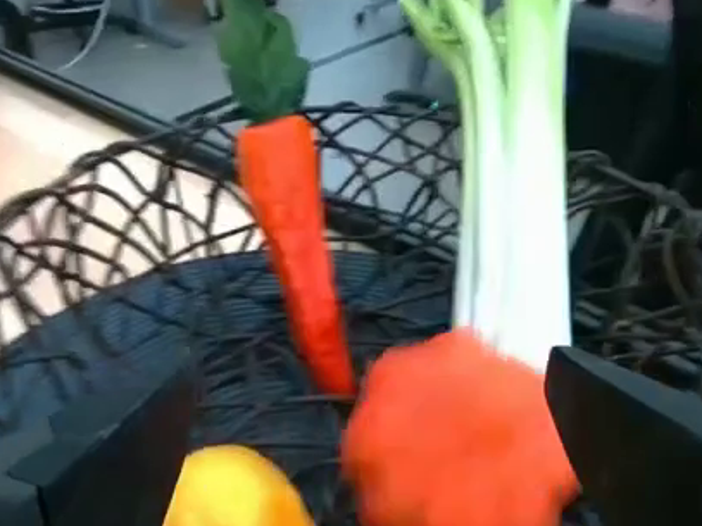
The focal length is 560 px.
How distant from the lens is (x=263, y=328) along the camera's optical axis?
0.31 metres

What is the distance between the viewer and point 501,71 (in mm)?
280

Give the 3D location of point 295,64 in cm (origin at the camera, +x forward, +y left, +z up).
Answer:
(27.0, 2.7, 9.6)

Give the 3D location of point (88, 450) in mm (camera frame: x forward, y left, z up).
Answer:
(64, 31, -23)

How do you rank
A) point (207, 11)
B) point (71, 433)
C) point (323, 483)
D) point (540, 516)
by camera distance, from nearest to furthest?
point (71, 433) < point (540, 516) < point (323, 483) < point (207, 11)

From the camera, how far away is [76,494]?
0.06m

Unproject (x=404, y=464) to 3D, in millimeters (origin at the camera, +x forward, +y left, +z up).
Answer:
(178, -17, -65)

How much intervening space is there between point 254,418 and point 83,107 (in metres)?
0.38

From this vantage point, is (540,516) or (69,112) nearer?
(540,516)

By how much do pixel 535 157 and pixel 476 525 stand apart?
6.24 inches

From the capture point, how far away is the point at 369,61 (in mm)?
2988

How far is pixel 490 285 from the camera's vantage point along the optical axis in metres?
0.24

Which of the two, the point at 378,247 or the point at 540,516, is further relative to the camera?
the point at 378,247

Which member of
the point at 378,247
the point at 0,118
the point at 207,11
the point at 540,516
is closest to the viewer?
the point at 540,516

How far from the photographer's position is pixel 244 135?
0.891 ft

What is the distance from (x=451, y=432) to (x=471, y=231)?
10.4 centimetres

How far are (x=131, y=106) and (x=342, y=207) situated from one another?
230 mm

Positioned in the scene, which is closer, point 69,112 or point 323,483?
point 323,483

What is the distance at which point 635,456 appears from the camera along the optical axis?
0.08 meters

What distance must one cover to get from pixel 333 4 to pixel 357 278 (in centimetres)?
379.7

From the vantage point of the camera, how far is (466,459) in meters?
0.18

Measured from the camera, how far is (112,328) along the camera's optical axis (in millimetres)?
305

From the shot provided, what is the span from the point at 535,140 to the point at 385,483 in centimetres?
16.5
